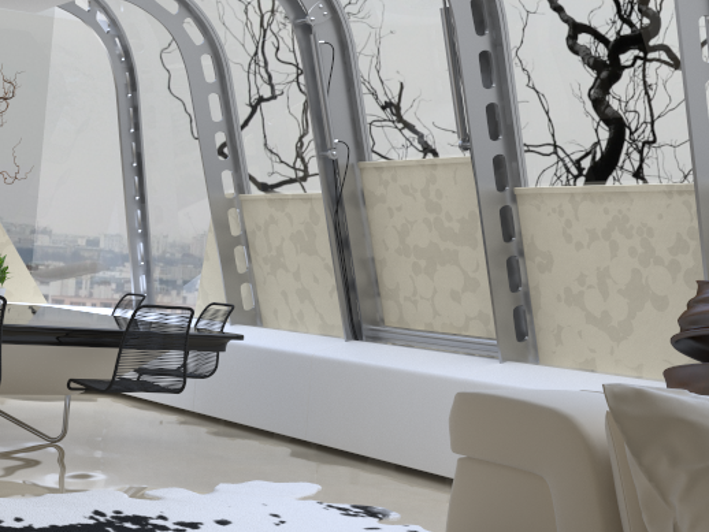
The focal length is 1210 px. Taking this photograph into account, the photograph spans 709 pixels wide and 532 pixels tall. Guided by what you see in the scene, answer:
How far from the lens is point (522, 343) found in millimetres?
7054

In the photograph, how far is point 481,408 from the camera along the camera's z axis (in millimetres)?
3006

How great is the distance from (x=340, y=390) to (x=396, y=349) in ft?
1.46

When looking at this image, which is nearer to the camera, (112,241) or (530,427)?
(530,427)

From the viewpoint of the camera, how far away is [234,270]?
9.46 meters

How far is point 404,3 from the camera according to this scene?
7.42 meters

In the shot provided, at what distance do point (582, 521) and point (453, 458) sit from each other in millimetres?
4183

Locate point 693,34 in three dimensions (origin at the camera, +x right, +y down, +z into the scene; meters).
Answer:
(1.56, -1.07, 5.52)

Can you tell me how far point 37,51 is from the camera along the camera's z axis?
1025cm

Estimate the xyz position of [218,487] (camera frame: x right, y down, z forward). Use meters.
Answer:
(-0.69, 1.13, 6.26)

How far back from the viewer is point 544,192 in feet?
22.0

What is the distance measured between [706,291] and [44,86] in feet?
23.2

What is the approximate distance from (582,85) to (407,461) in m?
2.43

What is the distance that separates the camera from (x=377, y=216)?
805 centimetres

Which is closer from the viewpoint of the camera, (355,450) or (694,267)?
(694,267)

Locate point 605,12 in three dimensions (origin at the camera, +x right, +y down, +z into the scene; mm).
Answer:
(1297, -1308, 6201)

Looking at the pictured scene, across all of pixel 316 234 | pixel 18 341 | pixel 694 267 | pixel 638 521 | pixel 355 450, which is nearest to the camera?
pixel 638 521

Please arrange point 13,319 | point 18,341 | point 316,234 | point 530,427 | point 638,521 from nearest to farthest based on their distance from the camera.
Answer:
point 638,521 → point 530,427 → point 18,341 → point 13,319 → point 316,234

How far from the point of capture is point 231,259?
9445 mm

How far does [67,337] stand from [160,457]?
108 centimetres

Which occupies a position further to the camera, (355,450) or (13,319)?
(355,450)

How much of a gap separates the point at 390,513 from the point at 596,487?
3.27 metres

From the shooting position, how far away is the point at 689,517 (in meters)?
2.44
